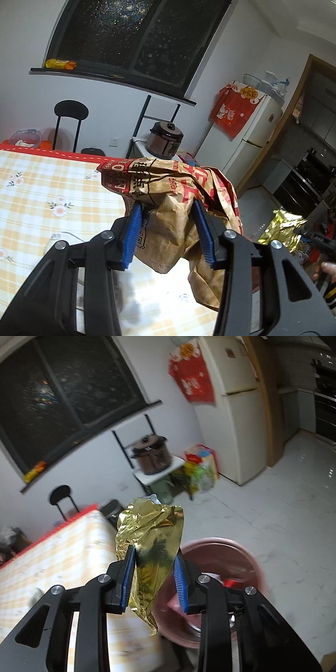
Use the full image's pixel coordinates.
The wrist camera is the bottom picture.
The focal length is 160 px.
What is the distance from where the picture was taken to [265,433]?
4.025ft

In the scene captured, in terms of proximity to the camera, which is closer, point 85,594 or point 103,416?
point 85,594

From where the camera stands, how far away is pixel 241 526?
1135mm

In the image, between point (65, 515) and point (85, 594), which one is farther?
point (65, 515)

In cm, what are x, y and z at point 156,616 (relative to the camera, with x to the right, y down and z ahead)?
(-1.7, 23.4, 27.2)

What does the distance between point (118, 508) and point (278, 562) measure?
1.357 metres

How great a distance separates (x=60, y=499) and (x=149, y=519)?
1.211 metres

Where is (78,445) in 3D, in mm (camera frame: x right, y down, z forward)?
(-762, -516, 1148)

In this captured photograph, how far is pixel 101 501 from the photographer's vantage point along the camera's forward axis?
1.514 m

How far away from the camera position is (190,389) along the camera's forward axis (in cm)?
112.7

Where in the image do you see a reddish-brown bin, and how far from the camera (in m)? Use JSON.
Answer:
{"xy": [243, 557], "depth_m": 0.325}

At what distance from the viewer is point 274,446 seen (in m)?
1.320

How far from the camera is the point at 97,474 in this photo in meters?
1.360

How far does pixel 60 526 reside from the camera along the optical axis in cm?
60.7

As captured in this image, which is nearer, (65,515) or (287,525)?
(287,525)

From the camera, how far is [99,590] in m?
0.063

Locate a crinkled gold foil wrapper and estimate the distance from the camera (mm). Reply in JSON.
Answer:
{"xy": [153, 522], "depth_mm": 123}

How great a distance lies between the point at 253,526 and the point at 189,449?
3.463 ft

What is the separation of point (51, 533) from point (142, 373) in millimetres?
1459
